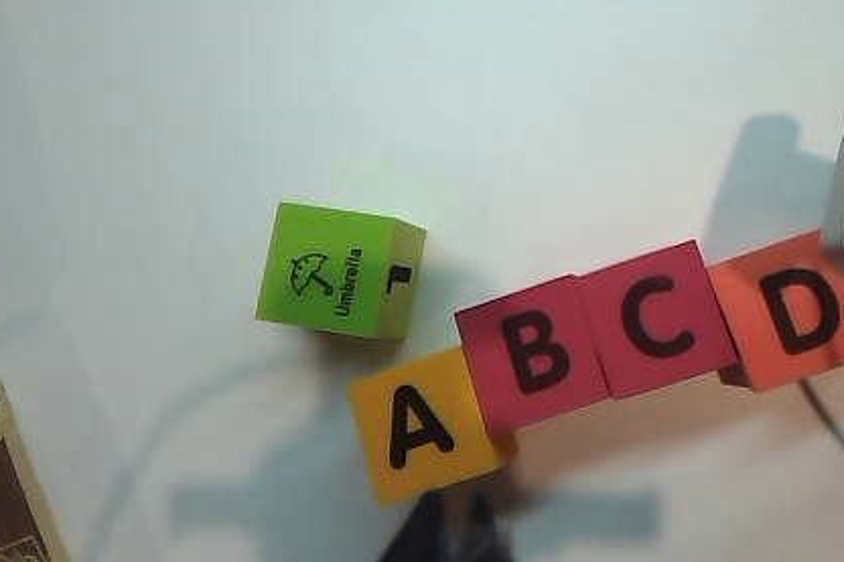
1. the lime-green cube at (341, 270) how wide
About 6.7 centimetres.
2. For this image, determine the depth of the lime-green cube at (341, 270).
Approximately 38.2 centimetres.
